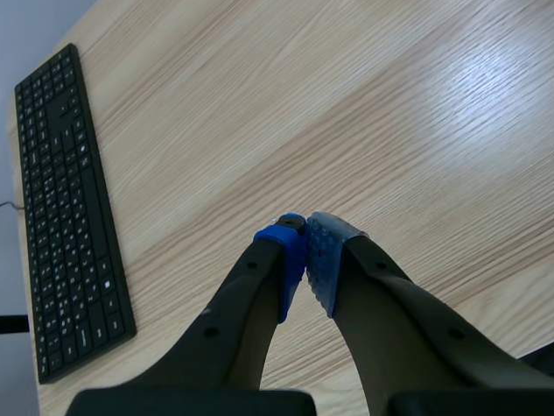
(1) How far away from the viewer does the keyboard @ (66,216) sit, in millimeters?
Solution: 363 millimeters
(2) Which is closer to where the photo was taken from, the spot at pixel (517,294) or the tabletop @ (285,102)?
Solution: The spot at pixel (517,294)
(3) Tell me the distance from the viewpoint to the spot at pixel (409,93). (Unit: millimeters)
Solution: 241 millimeters
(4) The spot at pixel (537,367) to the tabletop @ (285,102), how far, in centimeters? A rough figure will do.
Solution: 24 centimeters
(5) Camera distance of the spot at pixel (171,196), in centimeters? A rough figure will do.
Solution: 32 centimeters
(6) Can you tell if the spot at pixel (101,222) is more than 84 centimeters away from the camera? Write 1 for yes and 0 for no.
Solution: 0
